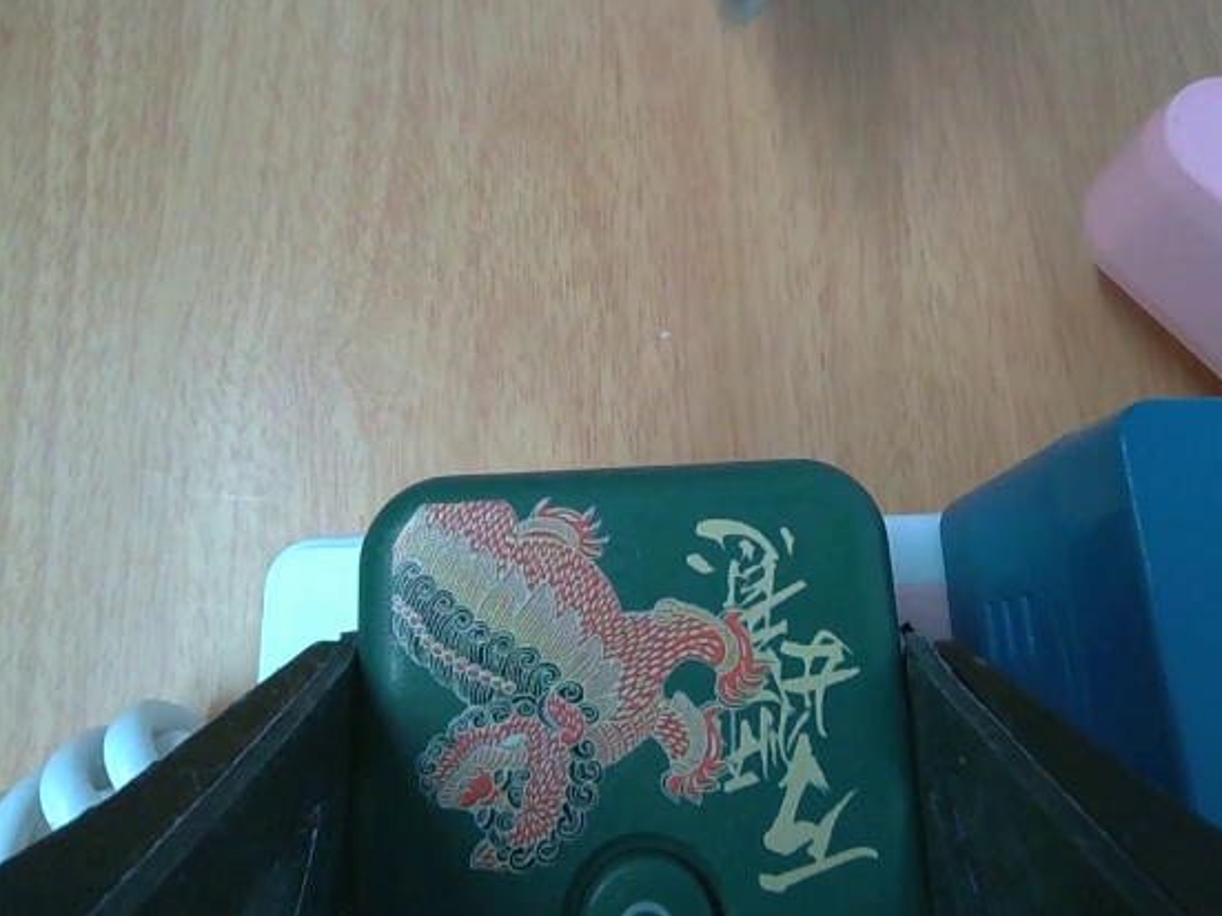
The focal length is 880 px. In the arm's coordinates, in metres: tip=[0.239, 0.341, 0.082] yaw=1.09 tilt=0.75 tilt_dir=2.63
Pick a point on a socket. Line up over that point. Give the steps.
Socket: pixel (1216, 220)
Where the gripper would land: (635, 690)
Gap right in the picture ≈ 0.095 m
Gap up in the picture ≈ 0.070 m
Picture right, in the arm's axes = (cos(yaw), sin(yaw)) = (cos(1.09), sin(1.09)) = (0.462, 0.887)
Picture up, in the arm's axes = (-sin(yaw), cos(yaw)) = (-0.887, 0.462)
Move = gap right × picture right + gap up × picture up = 0.095 × (0.462, 0.887) + 0.070 × (-0.887, 0.462) = (-0.018, 0.117) m
New position = tip + move = (0.239, 0.341) + (-0.018, 0.117) = (0.221, 0.458) m
Distance to move = √((-0.018)² + 0.117²) = 0.118 m
Lined up already (within 0.02 m)? 0.118 ≥ 0.02, so no
